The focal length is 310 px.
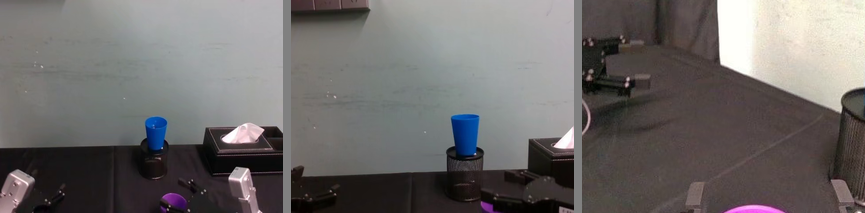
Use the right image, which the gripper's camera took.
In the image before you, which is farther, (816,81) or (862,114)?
(816,81)

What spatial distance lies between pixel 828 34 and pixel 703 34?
1.237 feet

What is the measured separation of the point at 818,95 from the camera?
2.834 ft

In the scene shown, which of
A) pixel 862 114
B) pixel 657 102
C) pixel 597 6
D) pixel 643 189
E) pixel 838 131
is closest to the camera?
pixel 862 114

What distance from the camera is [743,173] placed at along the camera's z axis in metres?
0.361

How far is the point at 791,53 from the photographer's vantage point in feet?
2.967

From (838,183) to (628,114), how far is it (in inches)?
16.08

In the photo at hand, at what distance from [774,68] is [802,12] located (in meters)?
0.221

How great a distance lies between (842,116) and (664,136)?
0.249 m

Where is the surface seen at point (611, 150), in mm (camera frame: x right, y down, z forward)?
(-145, 57, 410)

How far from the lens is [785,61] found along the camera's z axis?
3.074 ft

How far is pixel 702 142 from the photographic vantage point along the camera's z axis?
1.381ft

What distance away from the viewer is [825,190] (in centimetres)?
32.7

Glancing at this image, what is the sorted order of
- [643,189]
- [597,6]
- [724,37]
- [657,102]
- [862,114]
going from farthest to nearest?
[724,37], [597,6], [657,102], [643,189], [862,114]

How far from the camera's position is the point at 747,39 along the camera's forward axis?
3.498 feet

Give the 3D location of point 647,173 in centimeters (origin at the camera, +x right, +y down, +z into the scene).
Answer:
(-8.8, 7.8, 36.6)

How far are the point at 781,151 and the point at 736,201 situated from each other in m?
0.107

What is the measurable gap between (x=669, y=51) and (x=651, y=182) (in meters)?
0.535

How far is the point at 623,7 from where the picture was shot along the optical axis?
814mm

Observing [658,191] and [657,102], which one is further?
[657,102]

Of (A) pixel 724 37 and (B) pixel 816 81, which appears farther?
(A) pixel 724 37

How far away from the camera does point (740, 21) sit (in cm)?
106.6

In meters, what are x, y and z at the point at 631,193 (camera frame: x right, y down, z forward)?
(-0.098, 0.093, 0.337)
